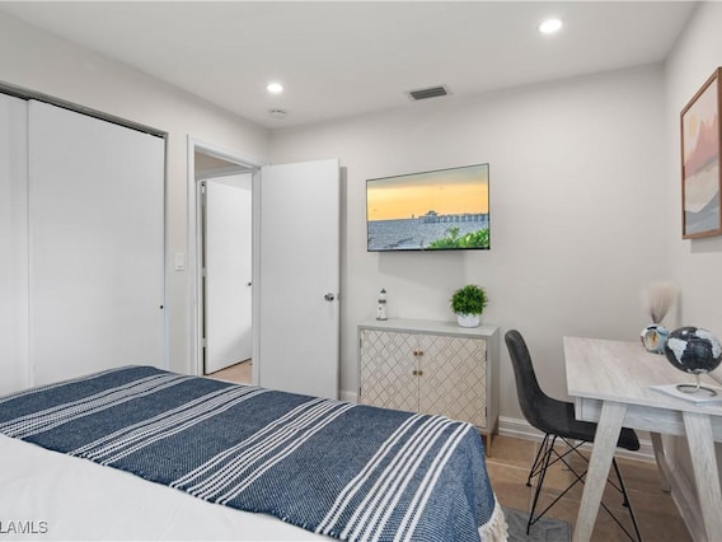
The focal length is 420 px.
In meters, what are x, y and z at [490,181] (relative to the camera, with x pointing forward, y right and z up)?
(3.09, 0.96, 0.66)

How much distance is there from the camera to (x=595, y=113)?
2.76 meters

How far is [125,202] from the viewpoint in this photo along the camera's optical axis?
2.71 meters

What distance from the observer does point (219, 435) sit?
52.7 inches

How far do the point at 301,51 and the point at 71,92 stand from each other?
4.37 feet

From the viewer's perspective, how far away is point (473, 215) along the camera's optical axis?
3027mm

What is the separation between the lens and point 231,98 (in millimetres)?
3238

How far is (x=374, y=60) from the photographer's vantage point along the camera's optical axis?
2621 millimetres

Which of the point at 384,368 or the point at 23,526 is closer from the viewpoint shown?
the point at 23,526

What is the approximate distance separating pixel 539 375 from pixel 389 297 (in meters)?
1.27

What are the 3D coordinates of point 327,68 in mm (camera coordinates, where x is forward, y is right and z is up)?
(2730, -217, 1317)

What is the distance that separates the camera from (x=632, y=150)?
2.67 metres

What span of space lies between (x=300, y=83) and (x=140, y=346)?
2113mm

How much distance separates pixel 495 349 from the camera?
9.76 ft

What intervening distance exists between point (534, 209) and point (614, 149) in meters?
0.60

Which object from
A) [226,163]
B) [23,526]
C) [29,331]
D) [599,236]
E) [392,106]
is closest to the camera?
[23,526]

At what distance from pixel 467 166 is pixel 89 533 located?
116 inches

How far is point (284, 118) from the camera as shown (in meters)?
3.69

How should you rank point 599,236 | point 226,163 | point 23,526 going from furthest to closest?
point 226,163
point 599,236
point 23,526

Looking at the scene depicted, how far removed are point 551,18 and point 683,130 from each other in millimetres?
884

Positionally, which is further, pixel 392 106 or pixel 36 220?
pixel 392 106

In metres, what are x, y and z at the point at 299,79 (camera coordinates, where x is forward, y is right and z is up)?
(2.91, -0.42, 1.32)

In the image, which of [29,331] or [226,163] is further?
[226,163]
